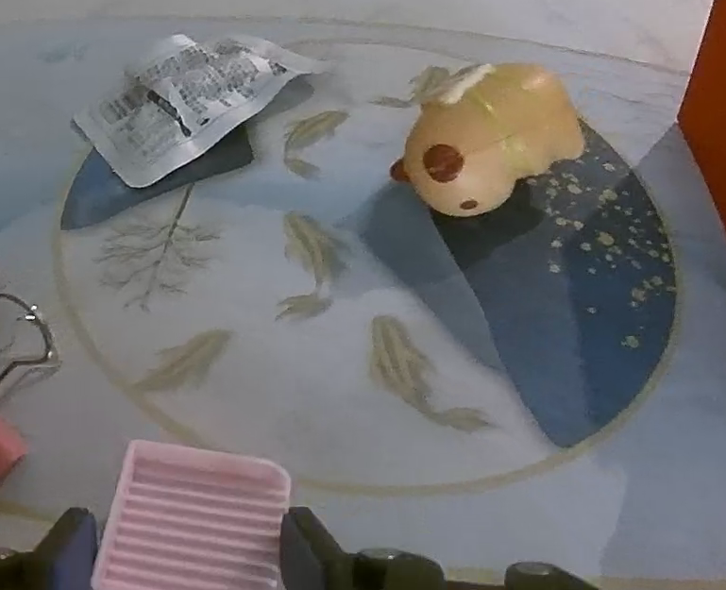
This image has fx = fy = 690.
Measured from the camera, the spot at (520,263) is 260 mm away.
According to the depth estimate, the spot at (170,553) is 134 mm from the camera.
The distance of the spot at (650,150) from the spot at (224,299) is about 220 mm.
